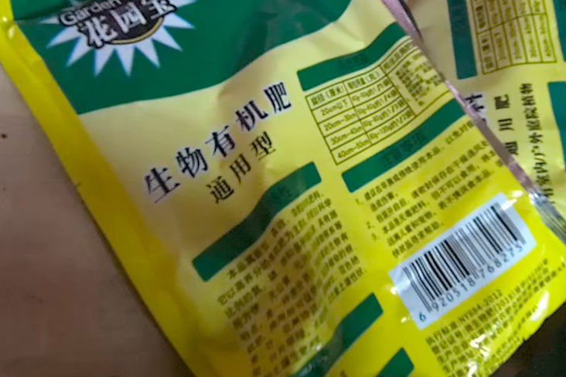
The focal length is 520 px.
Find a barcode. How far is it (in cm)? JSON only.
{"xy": [489, 241], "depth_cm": 13.0}
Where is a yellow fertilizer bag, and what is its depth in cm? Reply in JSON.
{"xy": [339, 251], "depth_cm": 11.7}
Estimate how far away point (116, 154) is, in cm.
11.8
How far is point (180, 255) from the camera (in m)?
0.115
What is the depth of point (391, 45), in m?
0.146
